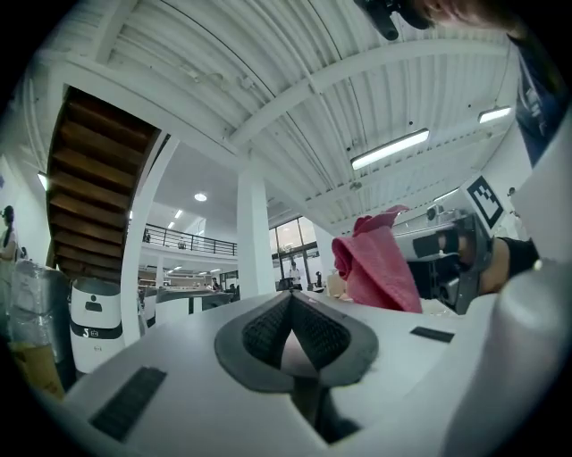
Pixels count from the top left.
Which is nearer to us in this shot, the spot at pixel (x=355, y=210) or the spot at pixel (x=358, y=172)?
Answer:
The spot at pixel (x=358, y=172)
Which is nearer to us in this shot, the spot at pixel (x=290, y=129) or the spot at pixel (x=323, y=157)?
Answer:
The spot at pixel (x=290, y=129)
Which is nearer to us in this shot, the spot at pixel (x=306, y=124) or the spot at pixel (x=206, y=141)?
Answer:
The spot at pixel (x=206, y=141)
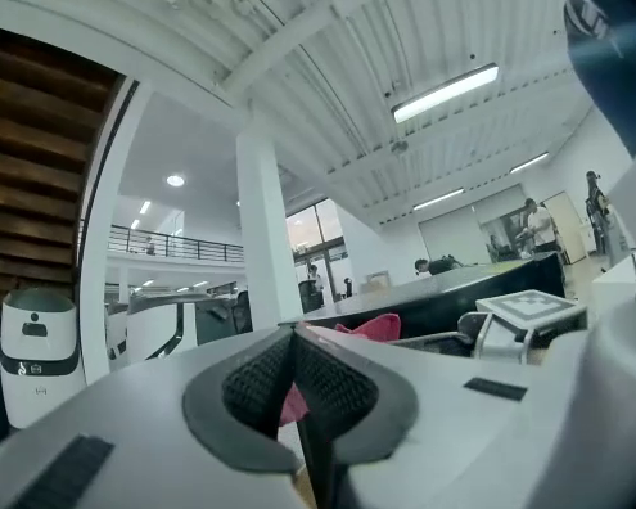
Which is nearer to us in this shot, the spot at pixel (x=222, y=324) or the spot at pixel (x=432, y=108)?
Answer:
The spot at pixel (x=222, y=324)
Which is nearer to us in this shot, the spot at pixel (x=307, y=122) or the spot at pixel (x=260, y=95)?
Answer:
The spot at pixel (x=260, y=95)
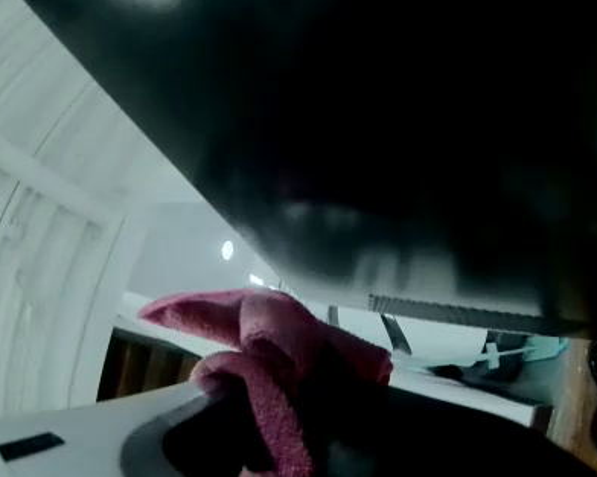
Which is nearer to us in this shot, the spot at pixel (x=111, y=163) or the spot at pixel (x=67, y=273)?
Answer:
The spot at pixel (x=67, y=273)
Which is nearer to us in this shot, the spot at pixel (x=75, y=265) or the spot at pixel (x=67, y=361)?
Answer:
The spot at pixel (x=67, y=361)
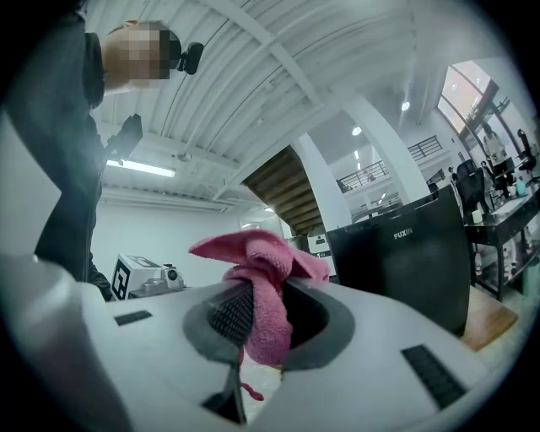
Which is nearer to us in this shot, the spot at pixel (x=289, y=146) or the spot at pixel (x=214, y=267)?
Answer:
The spot at pixel (x=289, y=146)
Which is nearer to us in this shot, the spot at pixel (x=191, y=196) or the spot at pixel (x=317, y=117)?
Answer:
The spot at pixel (x=317, y=117)
